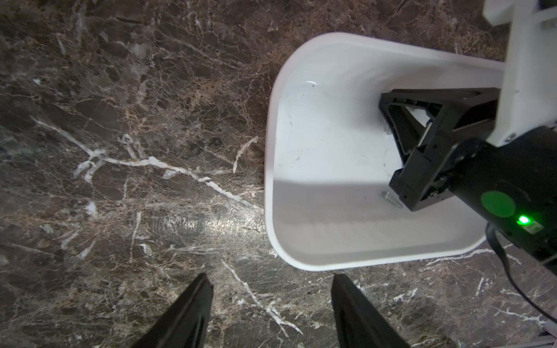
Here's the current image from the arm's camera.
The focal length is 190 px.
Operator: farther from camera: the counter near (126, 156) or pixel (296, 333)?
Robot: pixel (296, 333)
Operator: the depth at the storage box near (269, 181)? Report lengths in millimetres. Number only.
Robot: 131
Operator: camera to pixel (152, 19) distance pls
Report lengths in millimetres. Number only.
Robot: 148
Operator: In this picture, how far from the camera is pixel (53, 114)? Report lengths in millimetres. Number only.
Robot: 151
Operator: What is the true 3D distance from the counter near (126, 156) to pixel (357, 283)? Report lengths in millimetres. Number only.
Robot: 306
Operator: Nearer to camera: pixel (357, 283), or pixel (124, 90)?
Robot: pixel (124, 90)
